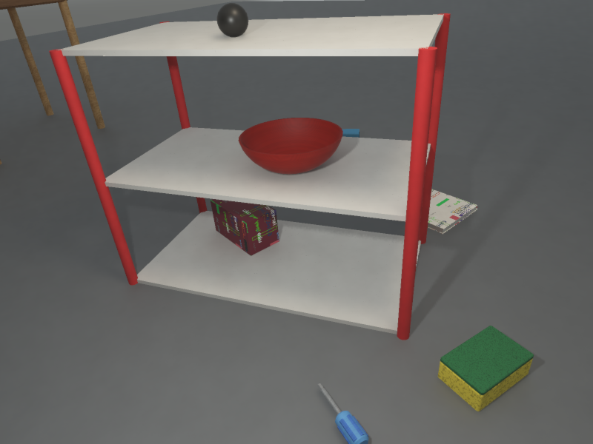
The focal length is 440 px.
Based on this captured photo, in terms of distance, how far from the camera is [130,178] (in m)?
0.72

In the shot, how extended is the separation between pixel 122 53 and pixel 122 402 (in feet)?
1.56

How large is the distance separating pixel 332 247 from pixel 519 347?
0.38 metres

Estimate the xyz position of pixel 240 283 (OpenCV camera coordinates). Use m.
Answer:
(-0.102, 0.111, 0.794)

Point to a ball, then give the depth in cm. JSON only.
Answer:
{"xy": [232, 20], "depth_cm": 57.5}

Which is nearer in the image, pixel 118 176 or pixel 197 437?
pixel 197 437

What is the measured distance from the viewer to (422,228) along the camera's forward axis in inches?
33.65

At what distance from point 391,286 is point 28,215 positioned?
90.6 centimetres

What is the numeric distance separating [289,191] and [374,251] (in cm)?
28.2

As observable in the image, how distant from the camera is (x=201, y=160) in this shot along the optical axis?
0.77 metres

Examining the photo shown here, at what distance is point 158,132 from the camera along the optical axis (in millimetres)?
1570

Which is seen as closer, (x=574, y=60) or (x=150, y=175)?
(x=150, y=175)

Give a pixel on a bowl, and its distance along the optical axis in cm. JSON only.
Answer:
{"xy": [291, 142], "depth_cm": 76.9}

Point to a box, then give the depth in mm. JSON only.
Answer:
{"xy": [246, 224], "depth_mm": 826}

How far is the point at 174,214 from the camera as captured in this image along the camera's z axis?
1046 millimetres

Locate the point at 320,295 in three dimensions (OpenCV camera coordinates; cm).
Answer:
(4.1, 12.7, 75.1)

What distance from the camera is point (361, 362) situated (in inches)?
24.94

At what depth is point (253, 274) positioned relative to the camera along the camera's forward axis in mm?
814

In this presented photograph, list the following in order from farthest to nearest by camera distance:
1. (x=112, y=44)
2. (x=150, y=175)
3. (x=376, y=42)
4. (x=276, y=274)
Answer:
(x=276, y=274), (x=150, y=175), (x=112, y=44), (x=376, y=42)

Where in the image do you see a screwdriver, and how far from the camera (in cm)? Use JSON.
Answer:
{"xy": [346, 422], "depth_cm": 52.9}

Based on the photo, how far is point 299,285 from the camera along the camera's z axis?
2.553 feet
